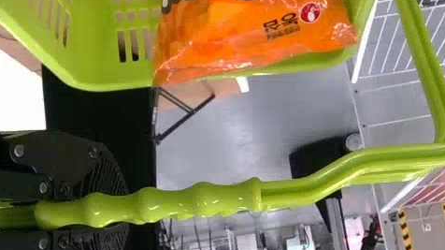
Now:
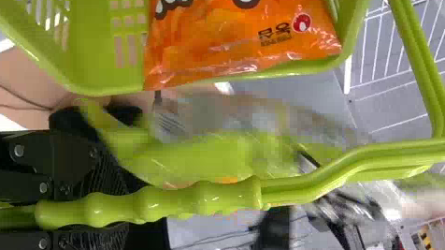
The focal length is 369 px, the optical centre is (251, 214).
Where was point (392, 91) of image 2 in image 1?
[397, 87]
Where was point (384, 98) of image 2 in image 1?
[389, 93]
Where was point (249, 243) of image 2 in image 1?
hidden
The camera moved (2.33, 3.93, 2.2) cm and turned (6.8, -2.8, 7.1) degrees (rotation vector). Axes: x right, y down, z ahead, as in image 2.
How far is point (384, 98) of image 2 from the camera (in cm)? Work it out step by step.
Same point in image 1: (389, 93)
Lens distortion: small
With the camera's turn undone = (389, 93) rotated by (-6.8, 2.8, -7.1) degrees = (392, 121)
Shift in y = 121 - 98 = 23 px
Pixels from centre = 121 - 214 = -93 px
Depth = (focal length * move down - pixels from centre * move ahead) / shift = (369 * 3.93 - (-93) * 2.2) / 23 = (1450.17 - (-204.6)) / 23 = 1654.77 / 23 = 71.9 cm
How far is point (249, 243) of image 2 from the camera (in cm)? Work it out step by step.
Same point in image 1: hidden, so can't triangulate
Depth by eye ≈ 399.6 cm
